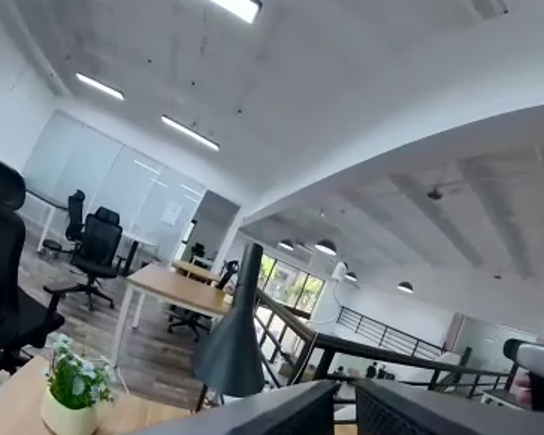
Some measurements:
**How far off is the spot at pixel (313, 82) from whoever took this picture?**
Estimated at 292.5 cm.

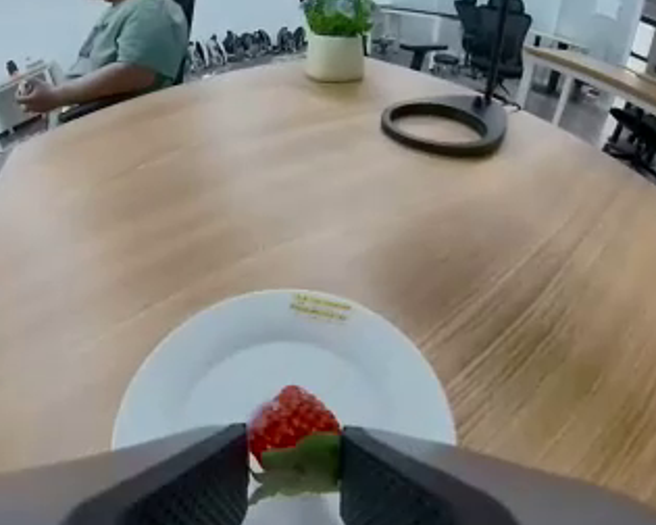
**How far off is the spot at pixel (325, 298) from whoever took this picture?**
Estimated at 17.0 cm.

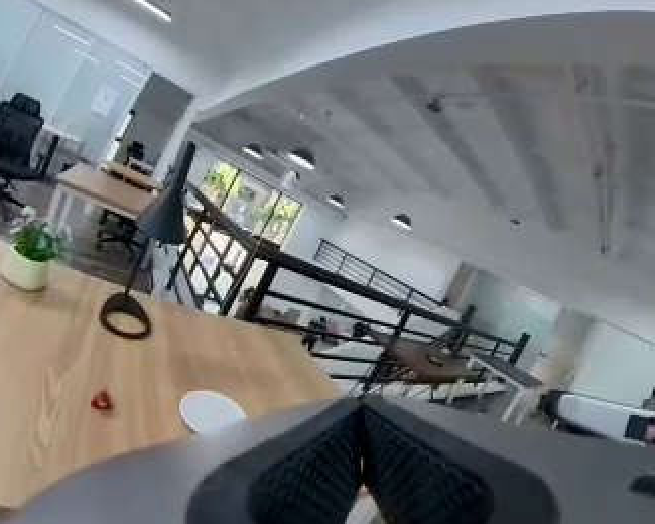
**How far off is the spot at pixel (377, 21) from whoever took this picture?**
Estimated at 146.6 cm.

